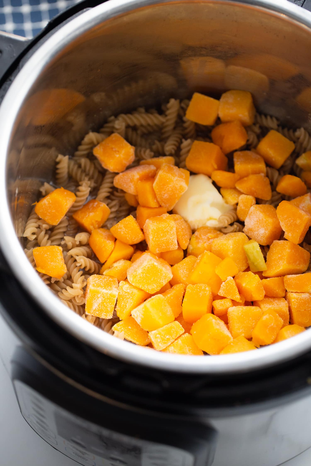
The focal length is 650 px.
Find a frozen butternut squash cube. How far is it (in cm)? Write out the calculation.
Location: (170, 185)
Opposite edges: (165, 206), (174, 166)
Apparent span = √((174 - 165)² + (206 - 166)²) = 41 px
Physical span ≈ 2.8 cm
Depth = focal length × physical span / apparent span = 650 × 2.8 / 41 = 44.4 cm
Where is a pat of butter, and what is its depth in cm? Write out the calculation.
Location: (201, 203)
Opposite edges: (197, 174), (205, 226)
Apparent span = √((205 - 197)² + (226 - 174)²) = 53 px
Physical span ≈ 3.6 cm
Depth = focal length × physical span / apparent span = 650 × 3.6 / 53 = 44.2 cm
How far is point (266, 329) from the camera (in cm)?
38.2
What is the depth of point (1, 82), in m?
0.37
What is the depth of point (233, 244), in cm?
42.8
